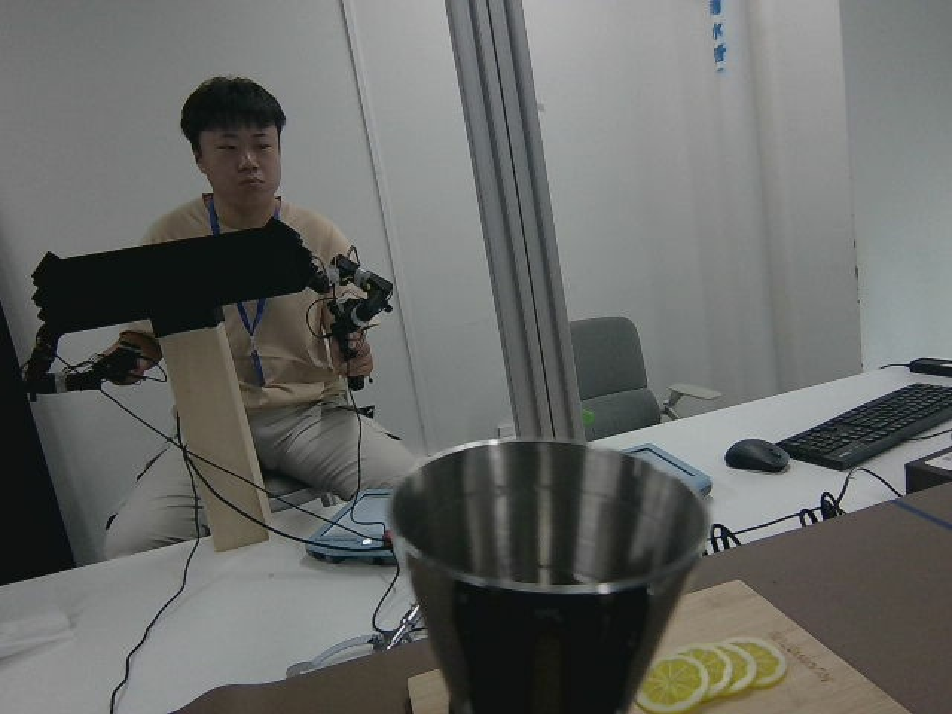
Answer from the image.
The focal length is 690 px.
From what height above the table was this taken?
40.0 cm

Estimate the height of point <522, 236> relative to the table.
39.8 cm

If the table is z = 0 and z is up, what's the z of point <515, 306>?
33.8 cm

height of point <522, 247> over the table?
38.8 cm

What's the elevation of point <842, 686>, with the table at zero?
2.2 cm

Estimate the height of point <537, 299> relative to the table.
33.9 cm

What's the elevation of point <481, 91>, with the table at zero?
52.6 cm

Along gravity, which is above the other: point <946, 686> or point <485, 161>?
Point <485, 161>

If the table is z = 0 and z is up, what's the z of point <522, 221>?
41.1 cm

